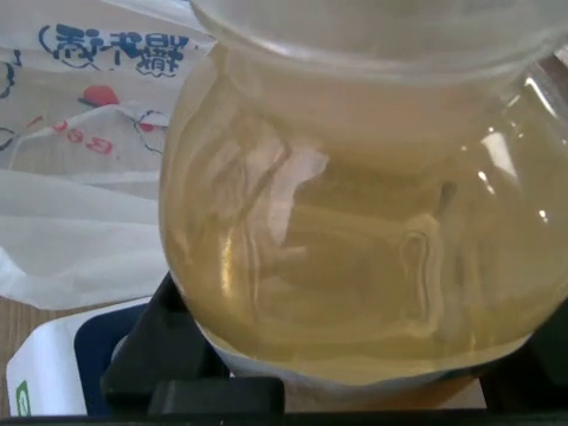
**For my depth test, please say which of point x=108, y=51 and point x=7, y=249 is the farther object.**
point x=108, y=51

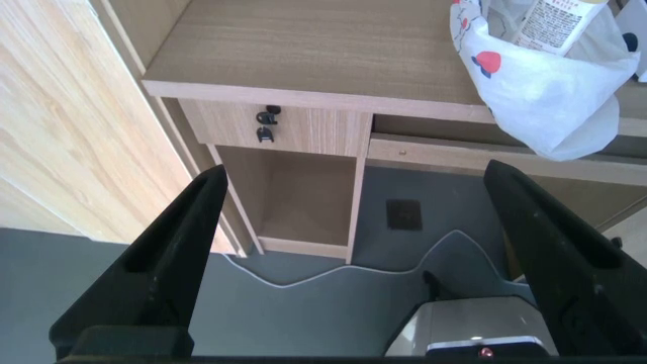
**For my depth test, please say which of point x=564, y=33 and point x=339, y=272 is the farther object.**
point x=339, y=272

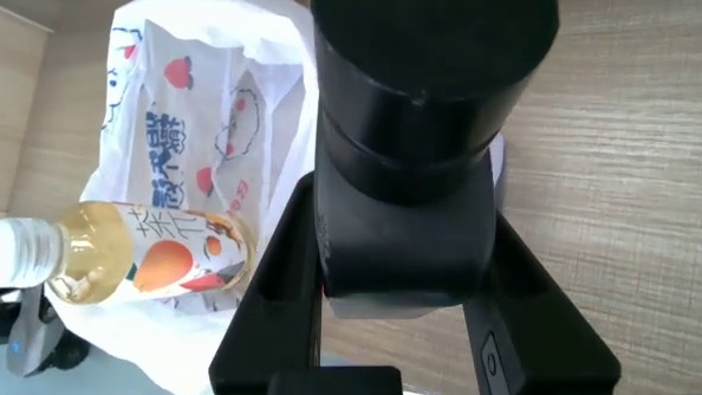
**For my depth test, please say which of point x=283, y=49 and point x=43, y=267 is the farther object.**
point x=283, y=49

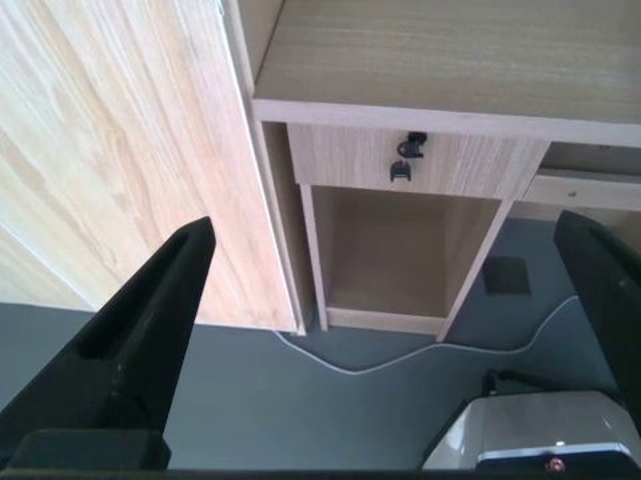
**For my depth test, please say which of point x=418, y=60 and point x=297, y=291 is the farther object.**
point x=297, y=291

